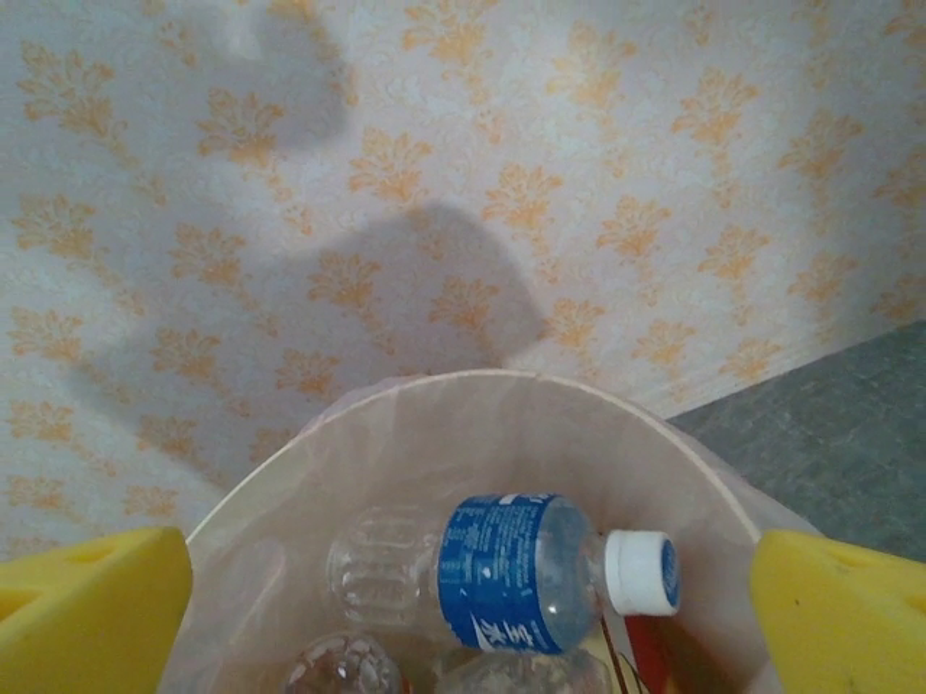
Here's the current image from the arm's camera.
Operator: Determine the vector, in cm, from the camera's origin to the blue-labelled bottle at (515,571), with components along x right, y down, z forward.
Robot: 1.8, 8.9, 21.8
